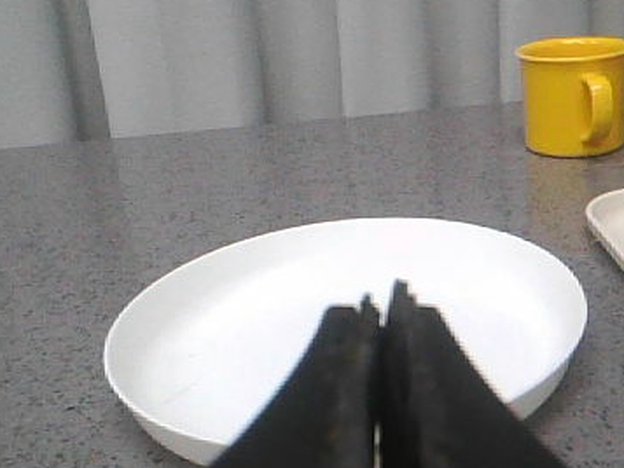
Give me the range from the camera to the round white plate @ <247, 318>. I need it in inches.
15.2 inches

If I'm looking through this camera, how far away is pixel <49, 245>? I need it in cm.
51.2 centimeters

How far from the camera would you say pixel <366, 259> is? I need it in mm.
419 millimeters

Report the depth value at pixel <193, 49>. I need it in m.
0.710 meters

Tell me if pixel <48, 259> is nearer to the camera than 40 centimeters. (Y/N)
N

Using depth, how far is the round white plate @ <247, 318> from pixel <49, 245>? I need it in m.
0.177 meters

